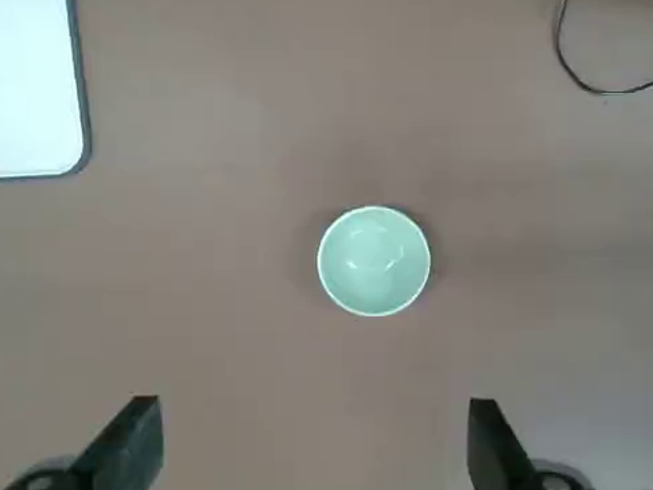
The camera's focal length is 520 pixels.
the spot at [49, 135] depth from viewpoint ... 61 cm
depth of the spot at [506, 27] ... 56 cm
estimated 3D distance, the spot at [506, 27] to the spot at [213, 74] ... 33 cm
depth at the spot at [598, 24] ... 55 cm
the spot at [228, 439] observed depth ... 67 cm
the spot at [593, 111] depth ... 57 cm
